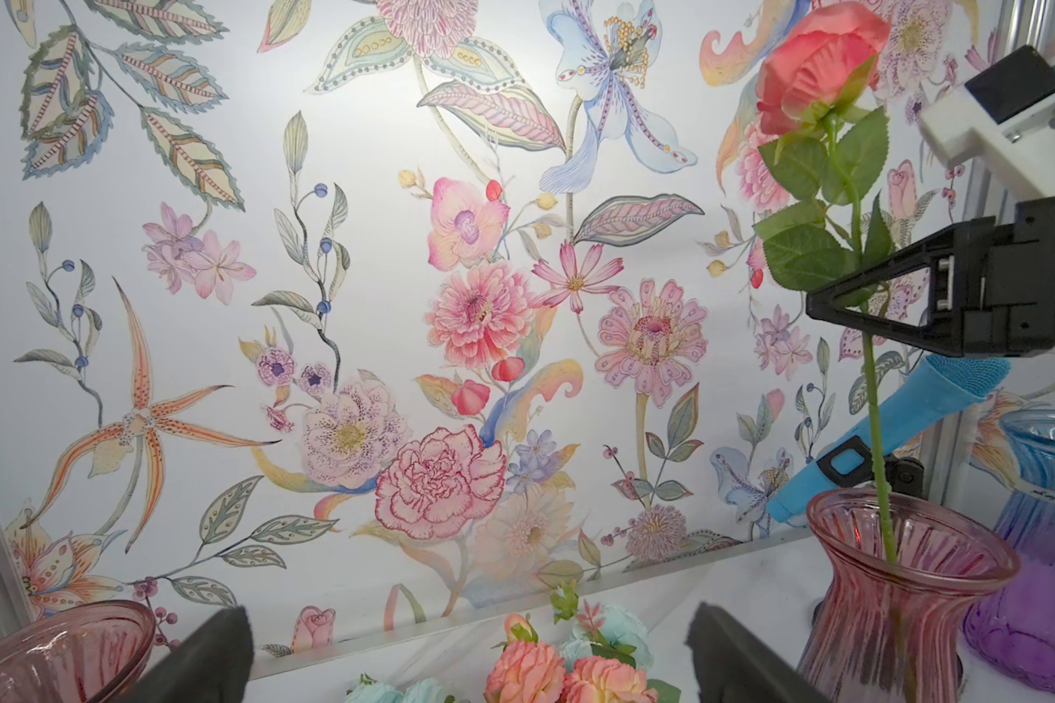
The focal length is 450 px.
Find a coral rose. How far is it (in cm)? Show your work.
Location: (819, 68)
Opposite edges: (785, 42), (851, 101)
Size in pixels = √((851 - 785)² + (101 - 42)²) = 89 px
Actual size ≈ 4.6 cm
Distance from the camera = focal length × actual size / size in pixels = 450 × 4.6 / 89 = 23.3 cm
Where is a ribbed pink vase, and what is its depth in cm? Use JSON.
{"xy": [903, 594], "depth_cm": 26.4}
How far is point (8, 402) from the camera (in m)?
0.419
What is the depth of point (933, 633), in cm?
26.9
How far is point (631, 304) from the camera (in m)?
0.538
